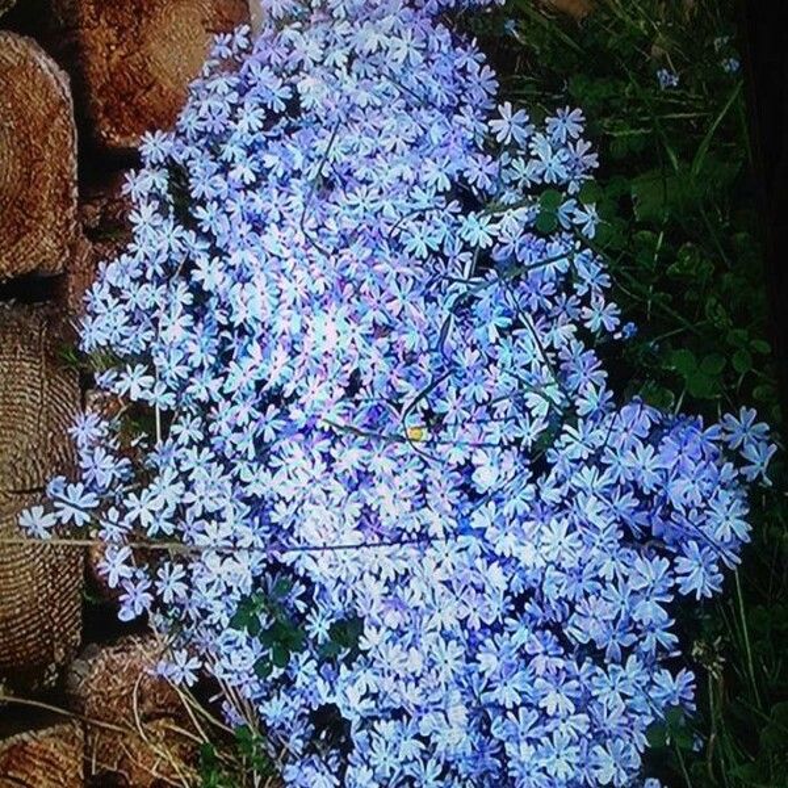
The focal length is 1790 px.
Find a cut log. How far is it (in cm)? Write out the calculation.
Location: (133, 712)
Opposite edges: (101, 646), (159, 783)
Apparent size = sqrt((159 - 101)**2 + (783 - 646)**2) = 149 px
Real size ~ 9.5 cm
Depth = focal length * real size / apparent size = 1790 * 9.5 / 149 = 114.1 cm
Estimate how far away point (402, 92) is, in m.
1.022
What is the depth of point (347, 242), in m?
1.030
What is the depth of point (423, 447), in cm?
101.5
